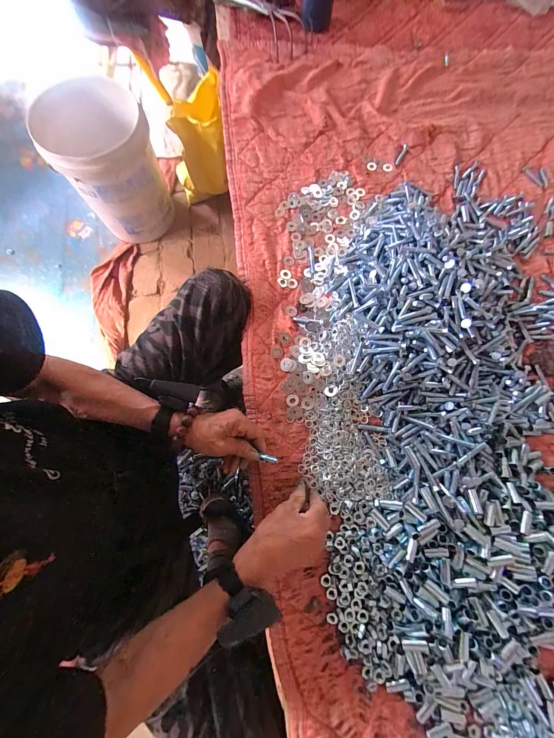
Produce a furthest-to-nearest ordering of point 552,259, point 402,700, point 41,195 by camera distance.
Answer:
point 41,195 → point 552,259 → point 402,700

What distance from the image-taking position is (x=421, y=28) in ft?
2.275

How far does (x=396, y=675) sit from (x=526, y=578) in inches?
8.94

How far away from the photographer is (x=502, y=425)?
1.547ft

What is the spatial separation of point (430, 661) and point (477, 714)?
95 millimetres

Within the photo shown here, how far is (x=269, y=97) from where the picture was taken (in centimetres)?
59.0

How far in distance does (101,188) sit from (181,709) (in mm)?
1068

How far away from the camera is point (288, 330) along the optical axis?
53.0 centimetres

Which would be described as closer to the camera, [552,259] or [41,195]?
[552,259]

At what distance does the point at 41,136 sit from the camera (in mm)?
759

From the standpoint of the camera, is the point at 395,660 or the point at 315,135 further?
the point at 315,135

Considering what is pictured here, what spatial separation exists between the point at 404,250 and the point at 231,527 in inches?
28.05

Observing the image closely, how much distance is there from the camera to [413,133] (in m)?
0.626

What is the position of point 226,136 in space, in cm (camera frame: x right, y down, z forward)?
(-10.5, -48.1, 60.1)

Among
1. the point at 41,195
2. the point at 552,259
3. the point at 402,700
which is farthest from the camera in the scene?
the point at 41,195

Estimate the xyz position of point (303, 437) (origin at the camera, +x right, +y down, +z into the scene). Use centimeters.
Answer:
(4.5, 11.7, 49.2)

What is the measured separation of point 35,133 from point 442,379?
3.730ft

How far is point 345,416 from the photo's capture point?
49.1 centimetres

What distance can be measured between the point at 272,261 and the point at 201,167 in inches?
24.14

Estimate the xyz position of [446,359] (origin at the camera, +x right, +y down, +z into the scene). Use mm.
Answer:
(270, -15, 462)

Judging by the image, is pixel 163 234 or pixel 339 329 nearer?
pixel 339 329

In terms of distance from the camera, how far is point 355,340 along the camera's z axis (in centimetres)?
49.9

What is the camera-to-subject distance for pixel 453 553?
424mm
